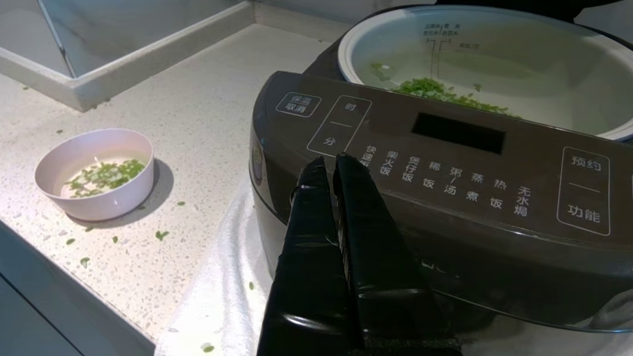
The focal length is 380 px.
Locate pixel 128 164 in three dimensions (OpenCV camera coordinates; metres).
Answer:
(-0.225, -0.016, 0.443)

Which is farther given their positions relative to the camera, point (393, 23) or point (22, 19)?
point (22, 19)

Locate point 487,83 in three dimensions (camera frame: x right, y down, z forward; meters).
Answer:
(0.179, -0.100, 0.409)

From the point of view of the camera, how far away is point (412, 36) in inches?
15.53

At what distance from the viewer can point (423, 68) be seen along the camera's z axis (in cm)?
41.4

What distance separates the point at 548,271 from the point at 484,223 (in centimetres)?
2.9

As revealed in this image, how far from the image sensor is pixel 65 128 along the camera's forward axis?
516 mm

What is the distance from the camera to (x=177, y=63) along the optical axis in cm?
66.3

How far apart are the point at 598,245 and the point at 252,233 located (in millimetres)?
295

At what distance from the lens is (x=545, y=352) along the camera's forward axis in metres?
0.17

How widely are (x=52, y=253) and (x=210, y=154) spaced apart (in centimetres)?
20.1

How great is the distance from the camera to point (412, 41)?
1.304ft

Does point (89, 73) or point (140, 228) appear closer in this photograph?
point (140, 228)

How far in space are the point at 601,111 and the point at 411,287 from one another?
0.33 m

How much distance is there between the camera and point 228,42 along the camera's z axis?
28.69 inches

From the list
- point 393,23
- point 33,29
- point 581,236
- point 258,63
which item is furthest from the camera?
point 258,63

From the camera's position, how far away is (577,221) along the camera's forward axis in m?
0.15

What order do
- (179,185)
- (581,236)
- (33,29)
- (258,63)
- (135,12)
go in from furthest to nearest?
(258,63), (135,12), (33,29), (179,185), (581,236)

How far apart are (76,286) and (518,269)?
0.38 meters

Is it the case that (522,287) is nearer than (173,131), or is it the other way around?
(522,287)

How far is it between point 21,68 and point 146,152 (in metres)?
0.33

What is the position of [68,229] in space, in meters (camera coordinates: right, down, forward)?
(-0.263, 0.055, 0.388)

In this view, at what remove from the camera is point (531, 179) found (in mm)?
163
